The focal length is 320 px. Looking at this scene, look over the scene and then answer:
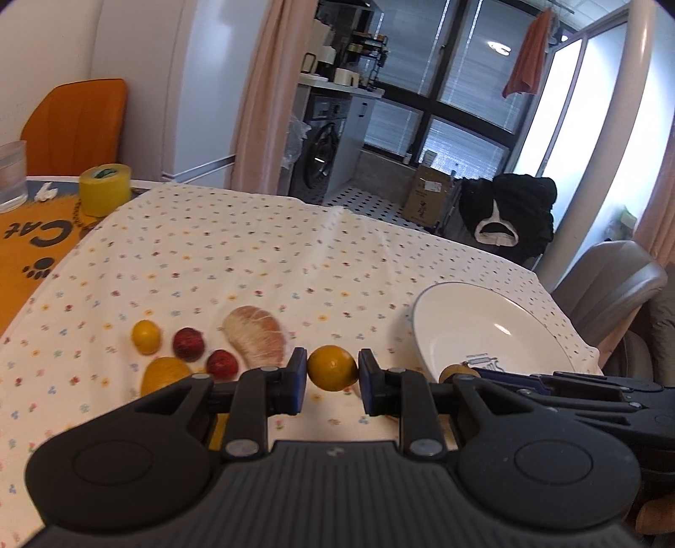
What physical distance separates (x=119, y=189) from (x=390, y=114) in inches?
104.36

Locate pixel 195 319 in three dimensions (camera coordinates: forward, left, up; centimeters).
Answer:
(24.7, 11.9, -3.2)

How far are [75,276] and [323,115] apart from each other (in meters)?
1.62

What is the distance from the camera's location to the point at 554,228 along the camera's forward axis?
111.0cm

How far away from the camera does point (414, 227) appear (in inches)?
94.51

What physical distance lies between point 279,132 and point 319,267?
98.4 cm

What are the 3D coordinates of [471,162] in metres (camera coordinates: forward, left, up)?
(2.438, -1.190, 1.048)

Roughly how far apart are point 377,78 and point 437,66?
544 mm

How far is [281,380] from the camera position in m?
0.11

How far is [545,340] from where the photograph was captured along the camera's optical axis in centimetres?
30.1

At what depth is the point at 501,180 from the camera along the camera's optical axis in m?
1.10

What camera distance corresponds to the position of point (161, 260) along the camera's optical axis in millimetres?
293

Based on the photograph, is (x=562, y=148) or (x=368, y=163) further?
(x=368, y=163)

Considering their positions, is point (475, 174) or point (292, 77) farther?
point (475, 174)

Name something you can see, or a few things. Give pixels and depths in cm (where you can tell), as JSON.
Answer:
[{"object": "yellow tape roll", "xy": [105, 190], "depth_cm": 31.6}, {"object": "peeled pomelo segment", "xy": [260, 337], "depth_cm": 23.3}, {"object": "round orange fruit", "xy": [333, 368], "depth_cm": 14.0}, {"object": "larger yellow fruit", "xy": [165, 373], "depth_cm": 16.4}, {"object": "white plate", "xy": [478, 326], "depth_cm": 32.3}, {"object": "orange mat", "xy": [30, 236]}]

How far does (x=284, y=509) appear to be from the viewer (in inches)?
1.63

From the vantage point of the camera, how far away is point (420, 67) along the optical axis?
216.7 centimetres

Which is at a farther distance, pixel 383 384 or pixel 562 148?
pixel 562 148
